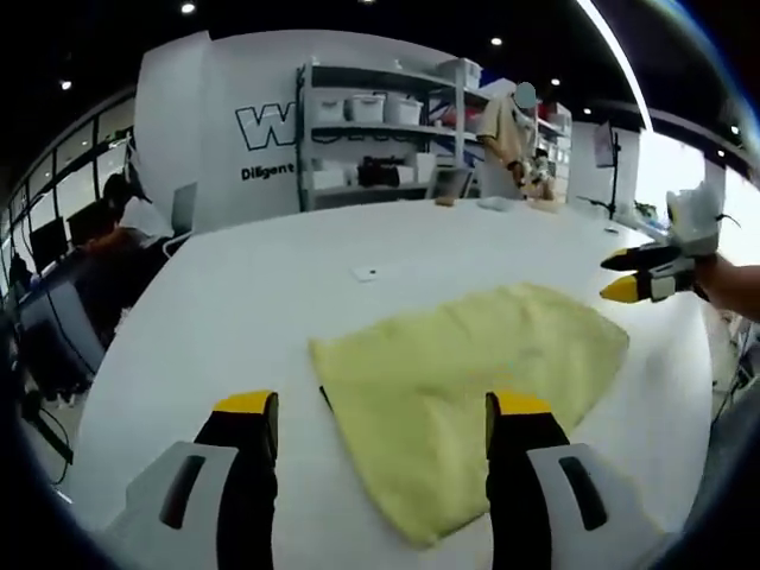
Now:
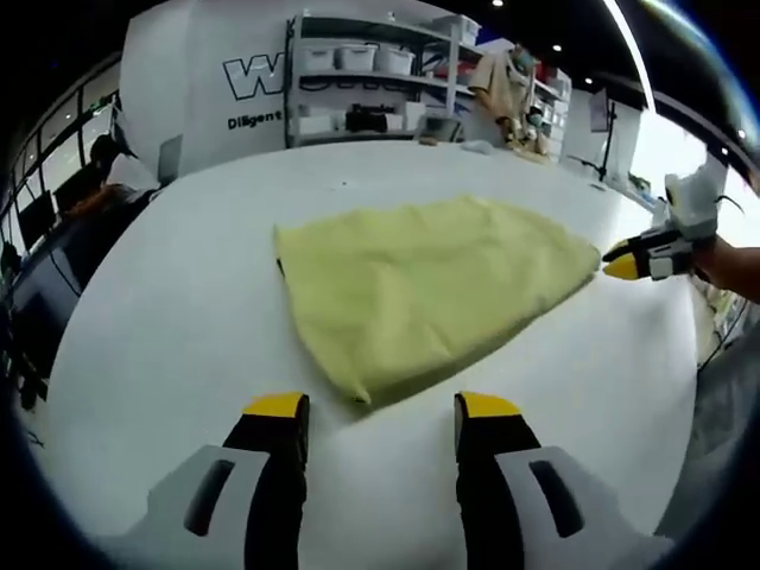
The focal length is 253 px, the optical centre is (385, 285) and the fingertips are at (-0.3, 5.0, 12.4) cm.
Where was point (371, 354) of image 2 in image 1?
[437, 505]
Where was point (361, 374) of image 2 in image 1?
[432, 525]
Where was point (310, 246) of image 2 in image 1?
[354, 373]
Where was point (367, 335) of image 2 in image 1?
[432, 487]
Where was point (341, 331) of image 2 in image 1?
[407, 485]
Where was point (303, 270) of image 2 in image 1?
[353, 407]
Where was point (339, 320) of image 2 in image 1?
[402, 472]
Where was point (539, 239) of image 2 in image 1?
[575, 331]
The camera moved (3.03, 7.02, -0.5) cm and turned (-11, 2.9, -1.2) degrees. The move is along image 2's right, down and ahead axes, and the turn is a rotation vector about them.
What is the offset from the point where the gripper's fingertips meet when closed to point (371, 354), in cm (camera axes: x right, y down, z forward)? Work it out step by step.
In image 1: (437, 505)
Lens distortion: too large to triangulate
Depth by eye: about 13.4 cm
Right of the camera: about -0.8 cm
Down from the camera: about 3.8 cm
From the fingertips = (right, down, depth) - fingertips = (-0.8, 3.8, 13.4) - (-0.3, 5.0, 12.4) = (-0.5, -1.2, 1.0) cm
If I closed now, would that point be between the fingertips? maybe
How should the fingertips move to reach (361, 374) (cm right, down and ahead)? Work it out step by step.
In image 1: (432, 525)
Lens distortion: too large to triangulate
Depth by eye: about 12.2 cm
Right of the camera: about -1.2 cm
Down from the camera: about 4.5 cm
From the fingertips = (right, down, depth) - fingertips = (-1.2, 4.5, 12.2) - (-0.3, 5.0, 12.4) = (-0.9, -0.5, -0.2) cm
If I closed now, would that point be between the fingertips? yes
